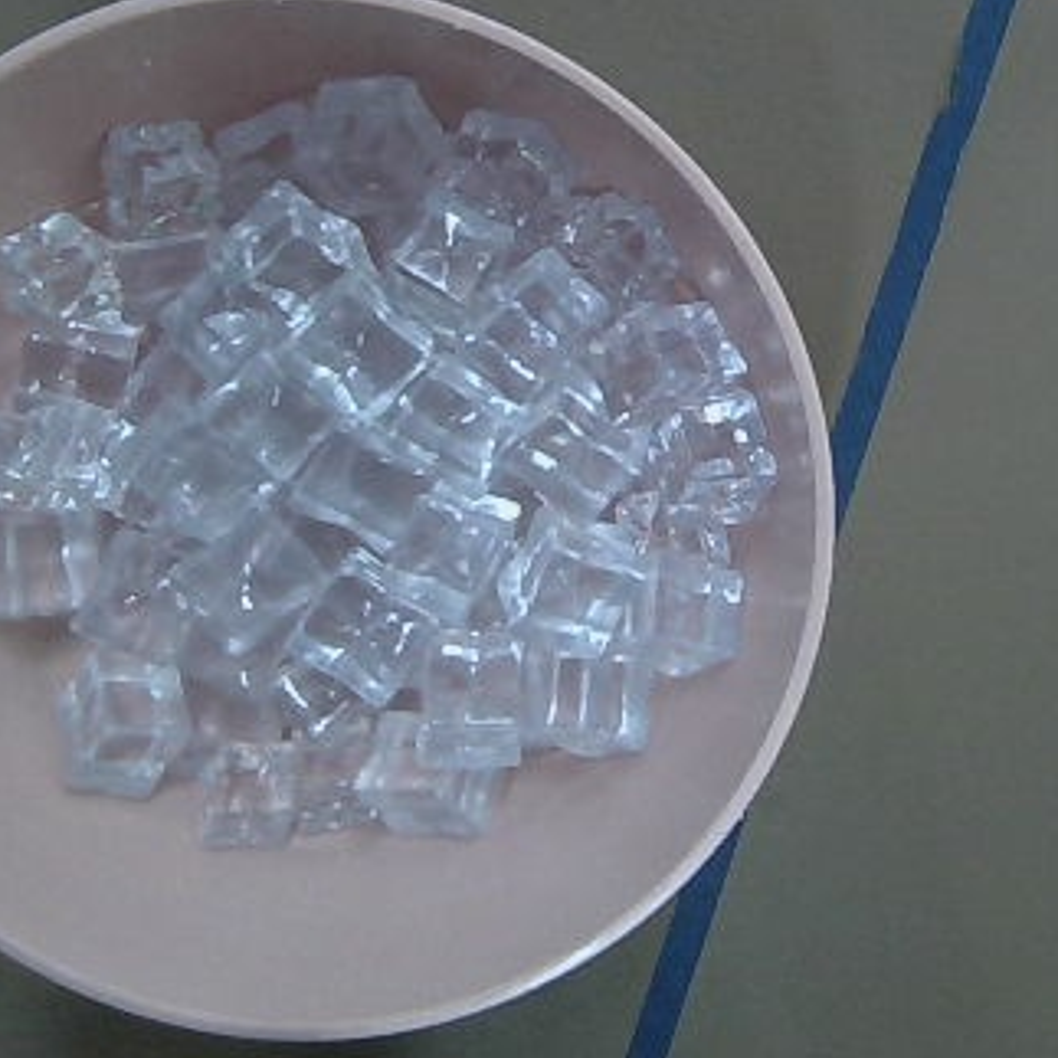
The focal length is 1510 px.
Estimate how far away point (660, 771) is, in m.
0.328
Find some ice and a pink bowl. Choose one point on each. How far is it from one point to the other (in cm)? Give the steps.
Ice: at (119, 705), depth ≈ 33.4 cm
Pink bowl: at (345, 935), depth ≈ 32.0 cm
Difference in the image plane ≈ 7.0 cm
Depth difference = 33.4 - 32.0 = 1.4 cm
Total distance = sqrt(difference in the image plane^2 + depth difference^2) = sqrt(7.0^2 + 1.4^2) = 7.1 cm
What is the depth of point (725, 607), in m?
0.332
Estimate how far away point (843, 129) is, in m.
0.375
